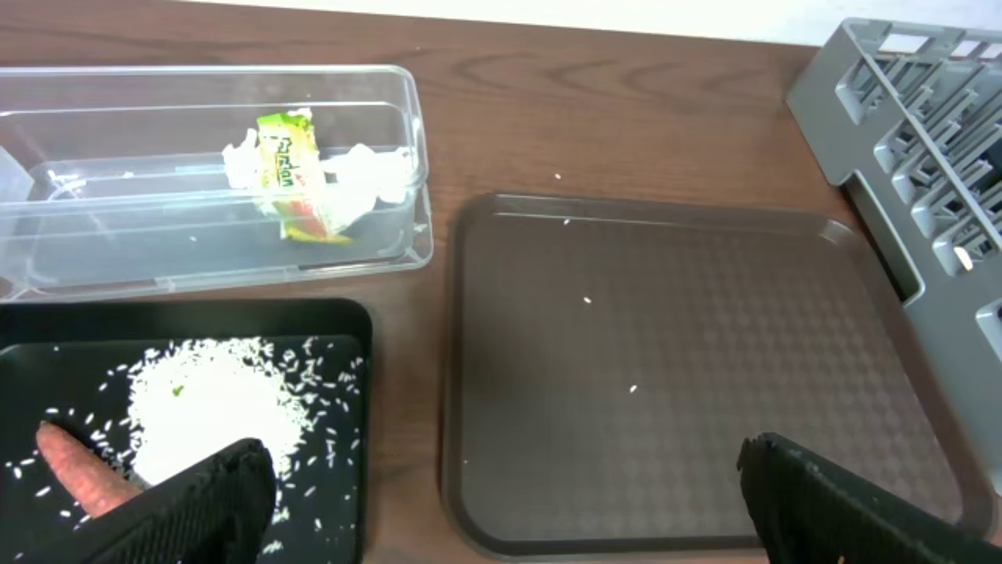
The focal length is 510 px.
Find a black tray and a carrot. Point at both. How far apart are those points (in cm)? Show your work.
Black tray: at (717, 306), depth ≈ 44.8 cm
Carrot: at (99, 488), depth ≈ 29.9 cm
Gap across the image ≈ 44.1 cm
Depth gap = 44.8 - 29.9 = 14.9 cm
Distance = sqrt(gap across the image^2 + depth gap^2) = sqrt(44.1^2 + 14.9^2) = 46.5 cm
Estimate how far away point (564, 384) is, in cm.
39.2
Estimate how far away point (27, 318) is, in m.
0.343
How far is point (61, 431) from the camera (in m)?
0.324
